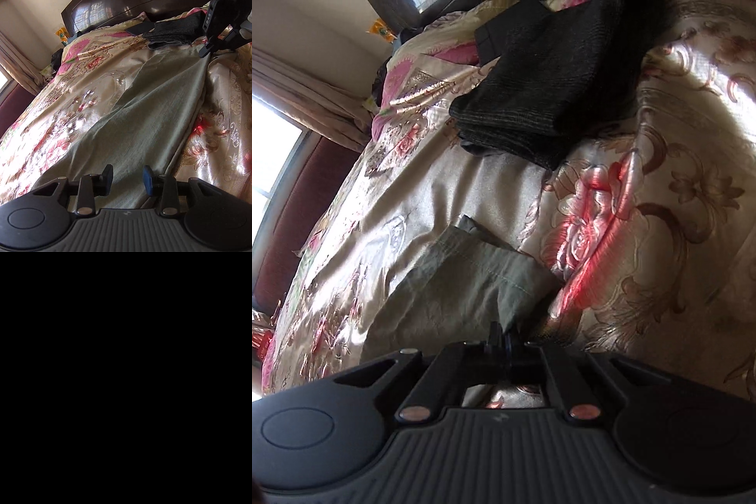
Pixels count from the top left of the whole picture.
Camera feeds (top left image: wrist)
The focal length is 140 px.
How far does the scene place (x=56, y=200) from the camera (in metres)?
0.06

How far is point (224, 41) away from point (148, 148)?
0.26 meters

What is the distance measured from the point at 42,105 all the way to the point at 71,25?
1.14 meters

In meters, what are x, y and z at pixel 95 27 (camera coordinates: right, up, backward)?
(-0.281, 0.924, -1.109)

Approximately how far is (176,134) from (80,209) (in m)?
0.13

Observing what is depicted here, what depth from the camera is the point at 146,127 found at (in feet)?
0.61

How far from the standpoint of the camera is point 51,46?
192.3 cm

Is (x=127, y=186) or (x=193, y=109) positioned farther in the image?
(x=193, y=109)

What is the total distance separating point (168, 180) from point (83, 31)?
157.8cm

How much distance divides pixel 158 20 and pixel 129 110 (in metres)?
0.90

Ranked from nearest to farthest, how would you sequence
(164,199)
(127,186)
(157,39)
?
(164,199) → (127,186) → (157,39)

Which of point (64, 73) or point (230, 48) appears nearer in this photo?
point (230, 48)

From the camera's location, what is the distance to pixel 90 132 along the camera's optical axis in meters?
0.21

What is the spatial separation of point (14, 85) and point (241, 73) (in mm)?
2572

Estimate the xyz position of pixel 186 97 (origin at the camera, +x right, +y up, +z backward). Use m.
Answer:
(0.085, 0.041, -0.189)

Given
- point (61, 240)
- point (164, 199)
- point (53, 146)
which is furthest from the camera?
point (53, 146)

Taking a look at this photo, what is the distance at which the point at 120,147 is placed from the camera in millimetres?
186

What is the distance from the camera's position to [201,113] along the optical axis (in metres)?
0.17

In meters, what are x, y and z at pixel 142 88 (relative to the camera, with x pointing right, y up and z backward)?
(0.030, 0.068, -0.253)

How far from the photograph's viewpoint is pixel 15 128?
88.4 centimetres

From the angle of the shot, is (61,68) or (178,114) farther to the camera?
(61,68)

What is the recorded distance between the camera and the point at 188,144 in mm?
148

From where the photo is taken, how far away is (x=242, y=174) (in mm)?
87
